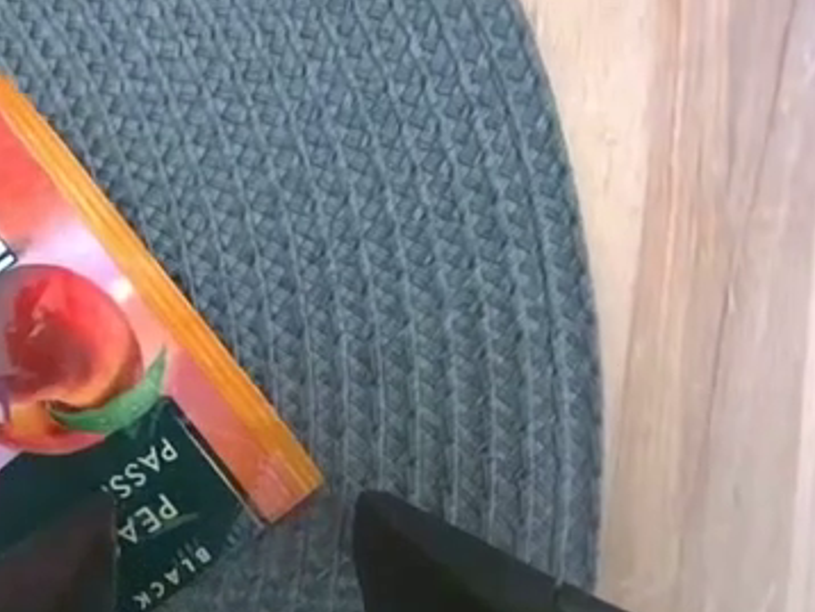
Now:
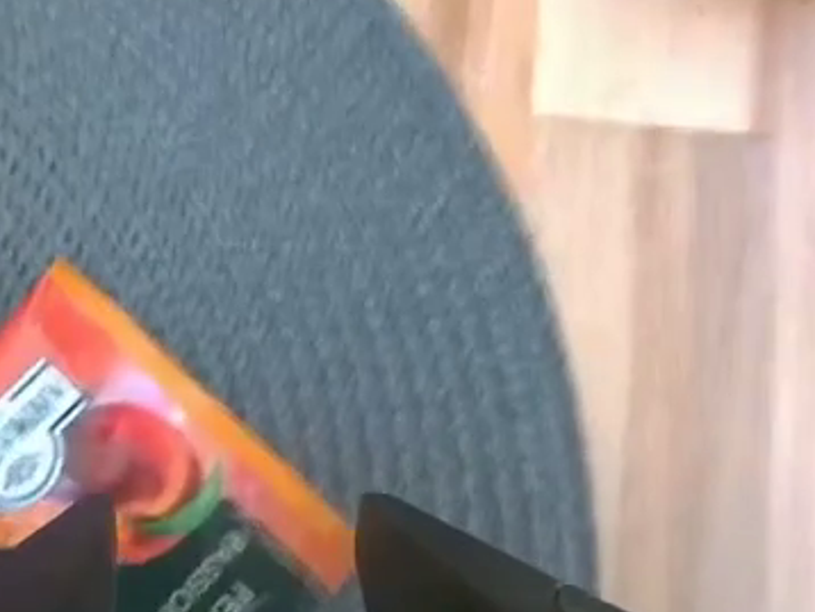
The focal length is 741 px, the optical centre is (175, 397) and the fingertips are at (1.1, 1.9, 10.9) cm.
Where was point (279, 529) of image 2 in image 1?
[222, 439]
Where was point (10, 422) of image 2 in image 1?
out of view
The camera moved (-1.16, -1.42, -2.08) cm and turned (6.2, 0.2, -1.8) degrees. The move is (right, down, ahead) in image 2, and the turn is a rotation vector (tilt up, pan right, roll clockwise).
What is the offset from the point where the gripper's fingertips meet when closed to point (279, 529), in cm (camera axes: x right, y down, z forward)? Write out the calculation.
In image 1: (222, 439)
Lens distortion: small
With the camera's turn undone = (222, 439) rotated by (-6.2, -0.2, 1.8) degrees = (217, 522)
Parallax in x = 217 - 279 = -62 px
Pixels from centre = 217 - 175 = 42 px
Depth = (focal length · move right - pixels from centre · move ahead) / parallax = (741 · (-1.16) - 42 · (-2.08)) / (-62) = (-859.56 - (-87.36)) / (-62) = -772.2 / (-62) = 12.5 cm
Right of the camera = (x - centre x) · depth / focal length = (279 - 175) · 12.5 / 741 = 1.8 cm
Down from the camera = (y - centre y) · depth / focal length = (529 - 397) · 12.5 / 741 = 2.2 cm
Offset = (right, down, depth) - fingertips = (1.8, 2.2, 12.5) - (1.1, 1.9, 10.9) = (0.7, 0.3, 1.6) cm
Would the fingertips close on that exact spot? maybe
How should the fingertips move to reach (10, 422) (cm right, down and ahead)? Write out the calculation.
In image 1: out of view, so can't triangulate
Estimated depth ≈ 13.2 cm
Right of the camera = (x - centre x) · depth / focal length = (10 - 175) · 13.2 / 741 = -2.9 cm
Down from the camera = (y - centre y) · depth / focal length = (422 - 397) · 13.2 / 741 = 0.4 cm
Offset = (right, down, depth) - fingertips = (-2.9, 0.4, 13.2) - (1.1, 1.9, 10.9) = (-4.0, -1.5, 2.3) cm
Would the fingertips close on that exact spot? no
